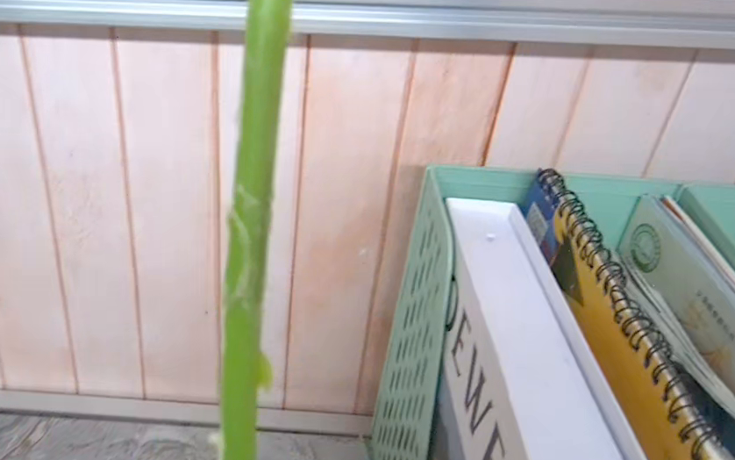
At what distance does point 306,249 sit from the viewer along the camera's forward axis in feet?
1.676

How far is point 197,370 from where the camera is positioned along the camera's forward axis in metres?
0.575

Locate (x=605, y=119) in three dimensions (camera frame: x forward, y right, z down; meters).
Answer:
(0.468, 0.165, -0.076)

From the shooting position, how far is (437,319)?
0.394 metres

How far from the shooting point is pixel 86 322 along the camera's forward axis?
536 millimetres

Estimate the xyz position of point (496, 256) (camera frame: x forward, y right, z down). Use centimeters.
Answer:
(37.2, 7.1, 1.4)

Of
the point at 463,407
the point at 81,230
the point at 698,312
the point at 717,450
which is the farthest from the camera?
the point at 81,230

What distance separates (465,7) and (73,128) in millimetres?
305

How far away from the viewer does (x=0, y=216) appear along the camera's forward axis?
0.469 metres

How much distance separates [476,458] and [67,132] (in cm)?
36.3

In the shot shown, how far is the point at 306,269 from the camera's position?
522mm

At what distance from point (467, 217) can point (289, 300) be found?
20.5 cm

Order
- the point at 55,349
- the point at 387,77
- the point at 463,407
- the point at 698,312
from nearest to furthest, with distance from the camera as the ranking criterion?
the point at 463,407 → the point at 698,312 → the point at 387,77 → the point at 55,349

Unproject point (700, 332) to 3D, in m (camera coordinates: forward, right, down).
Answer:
(0.397, 0.187, 0.054)

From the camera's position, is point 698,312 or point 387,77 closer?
point 698,312

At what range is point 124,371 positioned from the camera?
571 mm

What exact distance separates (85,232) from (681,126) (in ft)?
1.551

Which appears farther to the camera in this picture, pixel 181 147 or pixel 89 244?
pixel 89 244

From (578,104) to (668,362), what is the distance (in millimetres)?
212

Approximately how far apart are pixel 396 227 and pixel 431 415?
0.504 feet

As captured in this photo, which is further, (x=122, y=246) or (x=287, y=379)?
(x=287, y=379)

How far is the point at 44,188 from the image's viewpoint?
458 mm

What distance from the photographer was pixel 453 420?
36.5 cm
